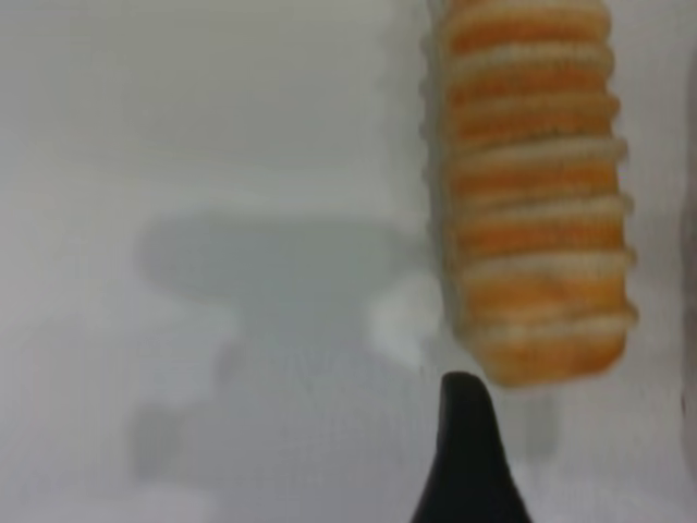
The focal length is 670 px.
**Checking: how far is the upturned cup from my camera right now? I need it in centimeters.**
can't see any upturned cup

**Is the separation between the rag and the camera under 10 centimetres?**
no rag in this image

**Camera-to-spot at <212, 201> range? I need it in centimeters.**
24.2 centimetres

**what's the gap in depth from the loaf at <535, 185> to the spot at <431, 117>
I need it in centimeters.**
3.6 centimetres

